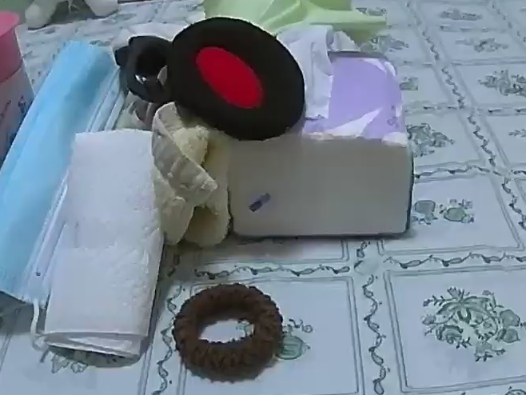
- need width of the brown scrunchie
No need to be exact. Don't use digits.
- Fifty-three millimetres
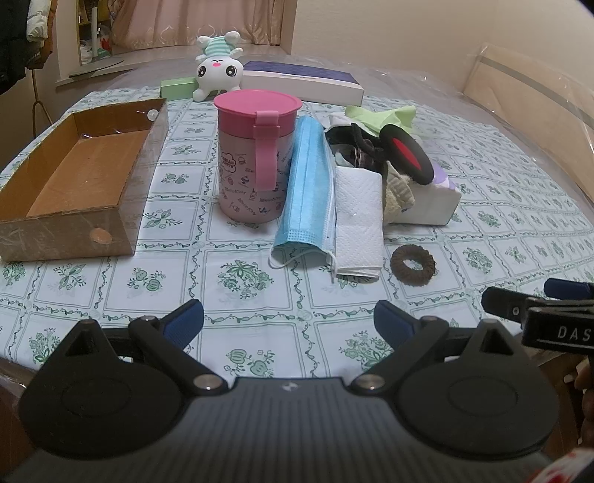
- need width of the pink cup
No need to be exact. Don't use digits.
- Seventy-eight millimetres
